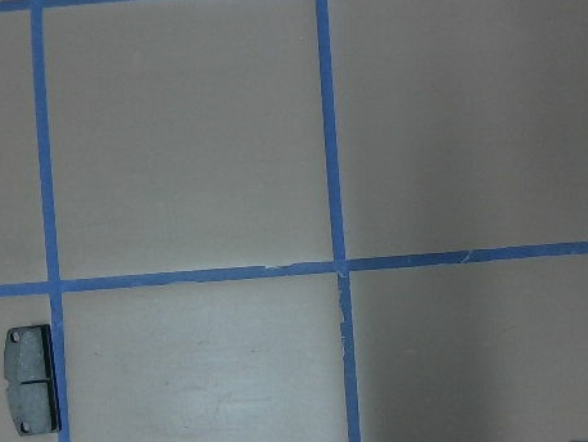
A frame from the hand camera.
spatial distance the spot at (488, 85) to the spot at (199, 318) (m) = 0.307
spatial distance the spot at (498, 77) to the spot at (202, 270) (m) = 0.292
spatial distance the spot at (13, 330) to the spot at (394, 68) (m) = 0.383
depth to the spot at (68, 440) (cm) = 50.2
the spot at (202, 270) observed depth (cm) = 50.0
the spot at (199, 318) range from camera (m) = 0.498
